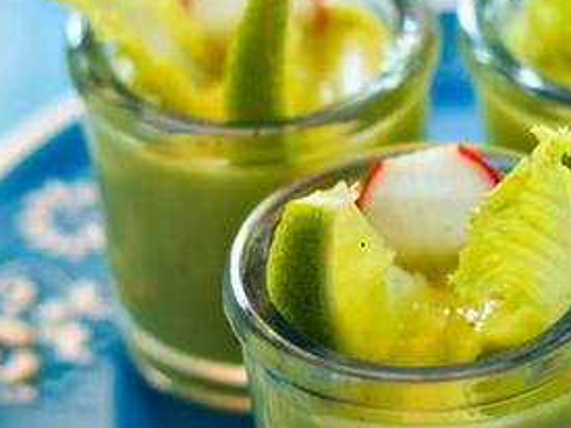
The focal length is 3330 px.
### Is the separation between the radish slice at column 426, row 202 and the camera under 20 centimeters?
no

### Give me the depth of the glass jar rim at column 491, row 366. Answer in cm. A rough figure will do. Just the number.
46

### What's the z-distance of the surface at column 302, row 370 from the camera (cm)? A rough figure will do. Just the number.
46

### Does the surface at column 364, row 304 or the surface at column 148, row 389 sit farther from the camera?
surface at column 148, row 389

### the camera and the surface at column 183, row 188 less than 30 centimeters apart?
no

### How far is it from the surface at column 183, row 188 over to the radish slice at column 426, row 202 (cm)? A rough figure will do. Just the number.
7

